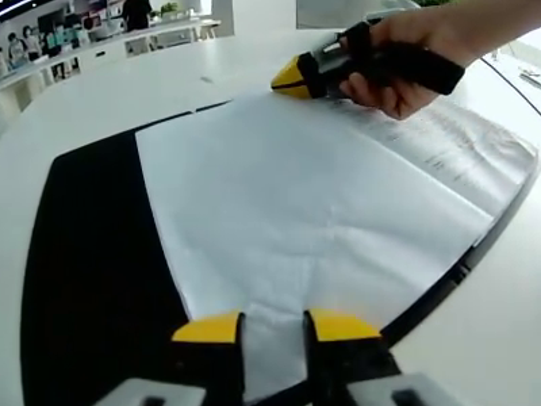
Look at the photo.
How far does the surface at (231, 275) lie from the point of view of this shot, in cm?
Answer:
Estimated at 14.4 cm.
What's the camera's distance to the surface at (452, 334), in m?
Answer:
The surface at (452, 334) sits about 0.109 m away.
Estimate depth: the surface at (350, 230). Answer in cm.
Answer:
16.0 cm from the camera.
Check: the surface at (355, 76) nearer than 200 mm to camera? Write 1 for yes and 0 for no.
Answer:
0
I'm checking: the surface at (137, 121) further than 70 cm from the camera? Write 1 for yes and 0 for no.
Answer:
0
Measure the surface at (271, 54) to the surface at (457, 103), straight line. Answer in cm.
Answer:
Close to 41.5 cm.
